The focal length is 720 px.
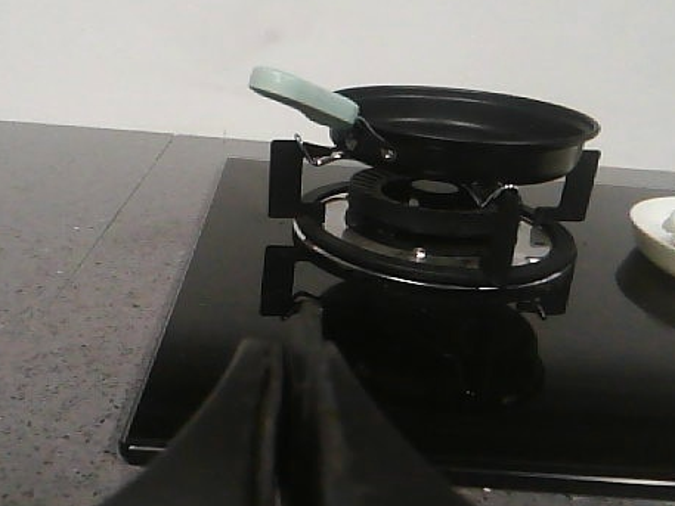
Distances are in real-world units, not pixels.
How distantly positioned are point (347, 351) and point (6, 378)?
145mm

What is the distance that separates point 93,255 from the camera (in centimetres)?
41.5

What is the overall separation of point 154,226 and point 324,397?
39.2 cm

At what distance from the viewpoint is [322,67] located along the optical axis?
702 millimetres

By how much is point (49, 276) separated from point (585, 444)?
274 millimetres

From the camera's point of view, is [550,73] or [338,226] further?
[550,73]

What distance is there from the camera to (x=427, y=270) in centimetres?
40.2

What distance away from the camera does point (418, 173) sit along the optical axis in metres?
0.392

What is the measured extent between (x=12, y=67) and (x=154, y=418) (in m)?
0.542

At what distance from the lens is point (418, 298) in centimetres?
39.3

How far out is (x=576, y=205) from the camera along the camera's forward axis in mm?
506

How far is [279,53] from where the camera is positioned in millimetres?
695

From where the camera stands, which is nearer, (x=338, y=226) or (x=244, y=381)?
(x=244, y=381)

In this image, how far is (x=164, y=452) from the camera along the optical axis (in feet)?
0.272

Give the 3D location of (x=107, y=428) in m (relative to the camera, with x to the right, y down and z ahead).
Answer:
(-0.085, 0.065, 0.267)

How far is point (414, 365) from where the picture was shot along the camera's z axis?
325 millimetres

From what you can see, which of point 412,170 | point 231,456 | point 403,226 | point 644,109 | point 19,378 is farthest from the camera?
point 644,109

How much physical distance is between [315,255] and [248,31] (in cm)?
33.9

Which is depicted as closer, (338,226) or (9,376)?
(9,376)

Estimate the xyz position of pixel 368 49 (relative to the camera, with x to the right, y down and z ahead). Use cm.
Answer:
(3.0, -19.8, 69.9)

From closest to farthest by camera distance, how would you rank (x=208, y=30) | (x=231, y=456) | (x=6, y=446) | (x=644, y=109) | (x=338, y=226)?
1. (x=231, y=456)
2. (x=6, y=446)
3. (x=338, y=226)
4. (x=208, y=30)
5. (x=644, y=109)

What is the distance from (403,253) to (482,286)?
0.159 feet

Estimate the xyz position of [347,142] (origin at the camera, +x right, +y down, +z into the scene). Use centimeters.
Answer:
(0.6, -6.2, 40.2)
